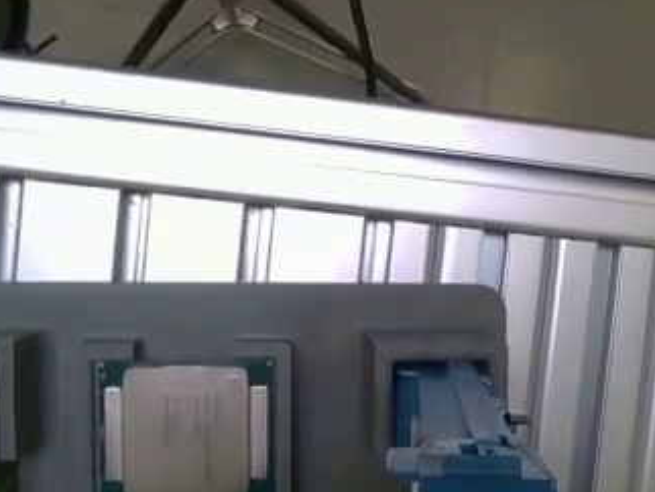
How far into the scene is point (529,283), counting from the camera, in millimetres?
Measured from the camera, point (529,283) is 272 millimeters away.

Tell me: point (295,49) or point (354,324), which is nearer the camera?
Between point (295,49) and point (354,324), the lens is nearest to point (354,324).

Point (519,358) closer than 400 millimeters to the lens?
yes

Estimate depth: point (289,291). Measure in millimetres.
The photo places point (289,291) at a depth of 258 millimeters.

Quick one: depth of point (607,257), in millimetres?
The estimated depth of point (607,257) from the camera is 275 millimeters.

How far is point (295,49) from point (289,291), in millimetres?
A string stretched from point (295,49) to point (289,291) would measure 771 millimeters.

